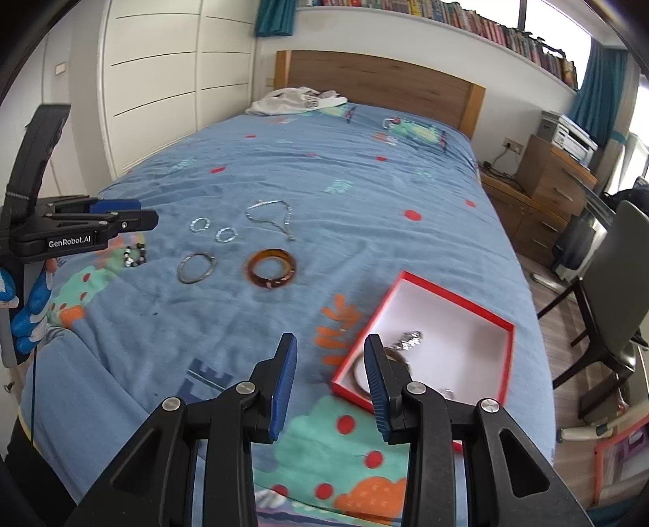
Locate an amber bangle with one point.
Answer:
[271, 268]

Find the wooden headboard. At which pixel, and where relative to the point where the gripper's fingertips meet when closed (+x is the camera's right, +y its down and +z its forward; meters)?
[385, 81], offset (0.385, -1.391, 1.189)

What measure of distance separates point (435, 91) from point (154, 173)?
5.607 ft

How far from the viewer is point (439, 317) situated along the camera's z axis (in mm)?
355

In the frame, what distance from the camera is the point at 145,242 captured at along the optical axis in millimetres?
404

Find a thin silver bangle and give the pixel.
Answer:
[197, 268]

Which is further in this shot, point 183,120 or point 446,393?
point 183,120

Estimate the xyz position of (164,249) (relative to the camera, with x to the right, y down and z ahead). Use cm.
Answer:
(-31.6, -5.2, 39.8)

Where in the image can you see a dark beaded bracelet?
(135, 254)

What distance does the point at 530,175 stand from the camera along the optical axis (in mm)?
1206

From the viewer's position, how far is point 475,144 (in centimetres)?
142.7

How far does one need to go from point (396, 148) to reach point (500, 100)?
3.752ft

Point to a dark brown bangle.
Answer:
[400,357]

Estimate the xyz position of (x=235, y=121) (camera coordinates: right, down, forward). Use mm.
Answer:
(-519, -847, 1107)

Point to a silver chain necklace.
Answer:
(272, 217)

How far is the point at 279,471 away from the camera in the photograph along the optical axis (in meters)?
0.202

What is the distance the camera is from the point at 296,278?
0.376 m

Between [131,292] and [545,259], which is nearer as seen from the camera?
[131,292]

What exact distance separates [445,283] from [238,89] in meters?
2.108

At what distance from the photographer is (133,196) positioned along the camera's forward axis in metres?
0.518

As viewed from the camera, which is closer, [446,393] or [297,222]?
[446,393]

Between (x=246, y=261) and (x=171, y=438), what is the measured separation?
1.185 ft

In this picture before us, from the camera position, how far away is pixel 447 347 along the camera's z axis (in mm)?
319
